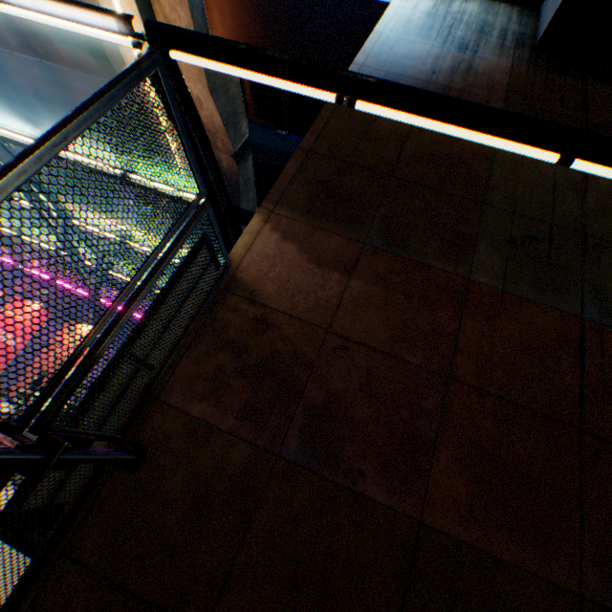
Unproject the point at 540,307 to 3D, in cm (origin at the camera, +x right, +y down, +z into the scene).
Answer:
(313, 2, 409)

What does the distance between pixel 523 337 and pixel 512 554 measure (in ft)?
7.67

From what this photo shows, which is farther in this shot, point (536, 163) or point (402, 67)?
point (402, 67)

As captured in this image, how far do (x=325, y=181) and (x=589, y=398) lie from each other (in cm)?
456

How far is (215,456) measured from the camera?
10.5 feet

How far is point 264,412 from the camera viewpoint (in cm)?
340

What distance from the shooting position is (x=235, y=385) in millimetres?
3520

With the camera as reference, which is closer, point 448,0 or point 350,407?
point 350,407

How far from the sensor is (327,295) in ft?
13.4

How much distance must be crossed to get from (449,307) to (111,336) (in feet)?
12.5

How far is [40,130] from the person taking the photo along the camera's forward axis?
2172 centimetres

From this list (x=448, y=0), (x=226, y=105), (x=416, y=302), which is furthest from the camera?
(x=226, y=105)

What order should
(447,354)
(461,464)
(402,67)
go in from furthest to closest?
1. (402,67)
2. (447,354)
3. (461,464)

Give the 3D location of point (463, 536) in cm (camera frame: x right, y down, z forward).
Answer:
(152, 222, 295)

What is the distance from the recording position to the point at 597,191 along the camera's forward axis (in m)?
5.09

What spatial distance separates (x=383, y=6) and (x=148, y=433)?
1121 centimetres

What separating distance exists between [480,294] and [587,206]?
2726 millimetres

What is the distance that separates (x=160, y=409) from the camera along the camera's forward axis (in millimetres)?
3383

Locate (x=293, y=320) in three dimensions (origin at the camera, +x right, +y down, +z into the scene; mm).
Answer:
(-165, 189, 3900)

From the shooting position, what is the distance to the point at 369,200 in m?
4.86

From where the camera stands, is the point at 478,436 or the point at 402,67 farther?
the point at 402,67

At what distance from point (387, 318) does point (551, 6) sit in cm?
899

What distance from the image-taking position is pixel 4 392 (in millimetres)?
14820
